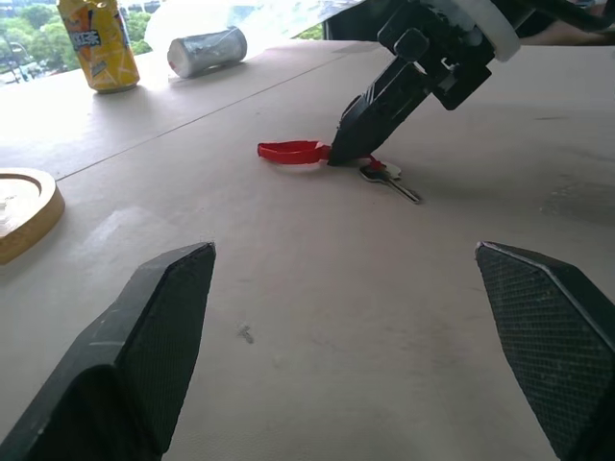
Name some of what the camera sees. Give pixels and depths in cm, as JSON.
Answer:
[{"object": "small metal key", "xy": [389, 180], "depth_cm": 23.1}]

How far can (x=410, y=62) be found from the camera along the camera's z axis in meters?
0.197

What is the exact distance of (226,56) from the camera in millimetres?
572

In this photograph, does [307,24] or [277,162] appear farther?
[307,24]

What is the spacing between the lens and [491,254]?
9.4 centimetres

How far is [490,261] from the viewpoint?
0.313 feet

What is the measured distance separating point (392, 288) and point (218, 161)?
179 mm

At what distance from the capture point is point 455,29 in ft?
0.633

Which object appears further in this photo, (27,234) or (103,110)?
(103,110)

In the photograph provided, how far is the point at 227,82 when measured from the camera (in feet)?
1.662

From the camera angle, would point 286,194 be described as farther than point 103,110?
No

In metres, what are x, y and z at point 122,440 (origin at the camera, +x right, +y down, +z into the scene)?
(-0.030, 0.034, 0.060)

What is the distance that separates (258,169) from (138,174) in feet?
0.302

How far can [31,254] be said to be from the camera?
20.4 cm

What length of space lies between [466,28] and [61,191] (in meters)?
0.281

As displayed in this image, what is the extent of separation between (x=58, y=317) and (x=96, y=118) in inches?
13.42

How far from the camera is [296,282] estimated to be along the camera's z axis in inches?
6.51

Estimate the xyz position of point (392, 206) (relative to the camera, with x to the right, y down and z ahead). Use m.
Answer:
(0.046, -0.015, 0.208)
